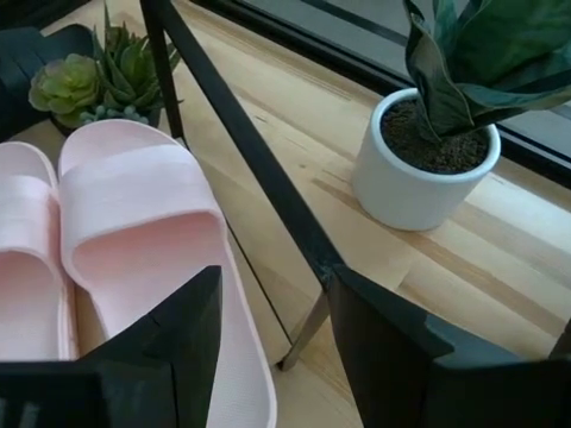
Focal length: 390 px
(1) For someone facing the lens head-on, which arm, right or left, could reach the small succulent pot seen at (x=100, y=76) without crossing their body? Return JSON.
Solution: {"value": "right"}
(2) If this photo were printed as a transparency, would the white pot seen at (x=427, y=156) appear on the right or left when viewed face-up? Return JSON.
Solution: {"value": "right"}
